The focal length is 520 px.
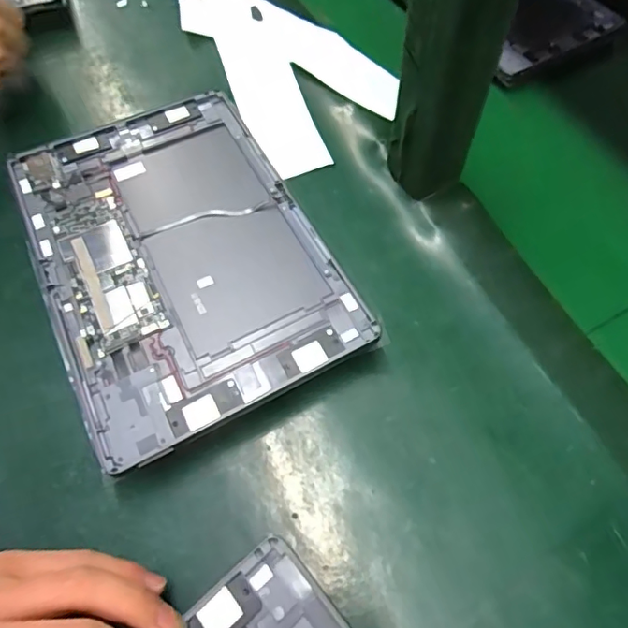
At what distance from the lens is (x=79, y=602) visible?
227mm

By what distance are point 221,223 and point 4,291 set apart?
155mm

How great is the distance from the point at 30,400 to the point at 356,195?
25.7cm

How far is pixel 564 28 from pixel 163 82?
0.39 metres

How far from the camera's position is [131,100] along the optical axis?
0.46m

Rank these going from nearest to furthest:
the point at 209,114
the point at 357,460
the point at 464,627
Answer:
the point at 464,627 → the point at 357,460 → the point at 209,114

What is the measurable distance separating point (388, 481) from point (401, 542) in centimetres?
3.1

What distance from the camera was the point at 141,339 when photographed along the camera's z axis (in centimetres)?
31.9

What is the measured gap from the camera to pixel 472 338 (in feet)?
1.11

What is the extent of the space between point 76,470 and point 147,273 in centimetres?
12.1

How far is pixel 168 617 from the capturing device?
24.1 centimetres

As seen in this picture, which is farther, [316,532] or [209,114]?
[209,114]

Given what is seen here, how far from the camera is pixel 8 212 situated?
49.0cm

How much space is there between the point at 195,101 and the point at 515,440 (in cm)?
34.0

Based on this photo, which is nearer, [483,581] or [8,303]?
[483,581]

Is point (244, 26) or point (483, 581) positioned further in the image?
point (244, 26)

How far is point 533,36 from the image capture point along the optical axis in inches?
18.57

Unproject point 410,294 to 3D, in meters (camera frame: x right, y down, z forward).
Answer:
(0.068, -0.015, 0.357)

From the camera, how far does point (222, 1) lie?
50.9cm

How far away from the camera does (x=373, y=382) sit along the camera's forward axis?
1.087ft

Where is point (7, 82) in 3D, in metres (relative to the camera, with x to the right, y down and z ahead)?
(-0.273, -0.209, 0.474)

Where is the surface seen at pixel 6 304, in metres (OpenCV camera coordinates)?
(-0.207, -0.008, 0.369)

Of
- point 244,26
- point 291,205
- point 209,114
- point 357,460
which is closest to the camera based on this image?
point 357,460
